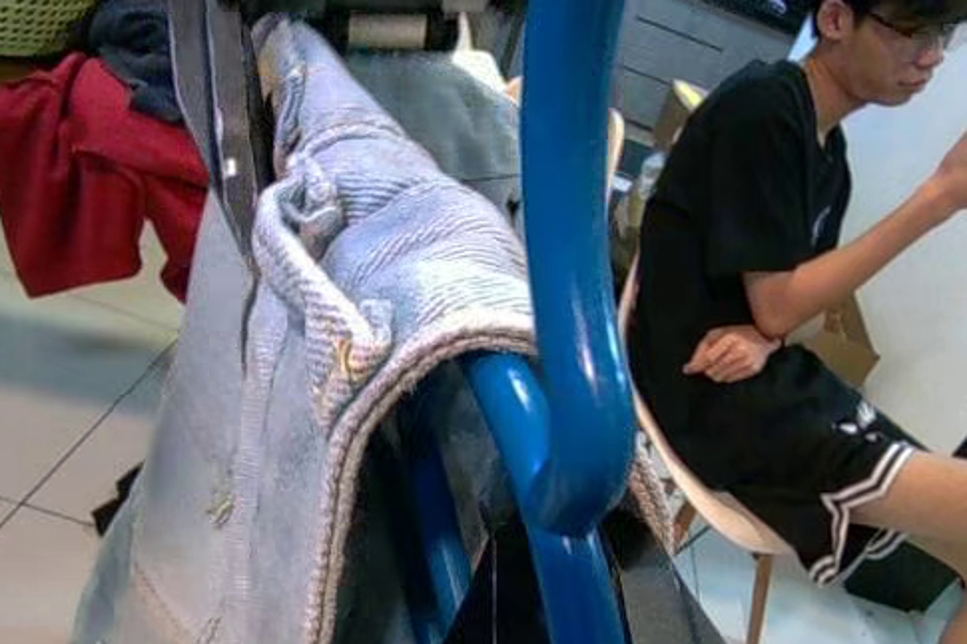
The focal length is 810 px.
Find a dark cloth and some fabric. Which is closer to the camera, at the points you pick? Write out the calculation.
Dark cloth: at (750, 196), depth ~ 101.2 cm
Fabric: at (86, 168), depth ~ 72.9 cm
Comparison: 72.9 < 101.2
Closer to the camera: fabric
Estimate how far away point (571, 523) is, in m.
0.07
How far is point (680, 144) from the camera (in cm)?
106.7
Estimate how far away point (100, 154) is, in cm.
71.1
